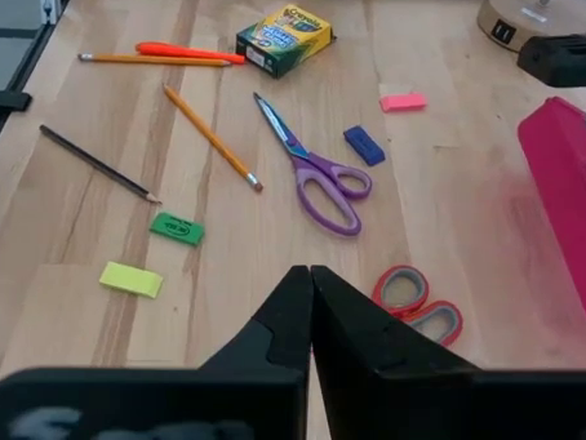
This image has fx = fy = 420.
Q: With sorted(objs, key=lambda o: o.x), would the red scissors appear before or after a detection at the image's centre column?
A: After
Q: Suppose the red scissors gets nudged to the right in the picture; would it end up more centred?
A: No
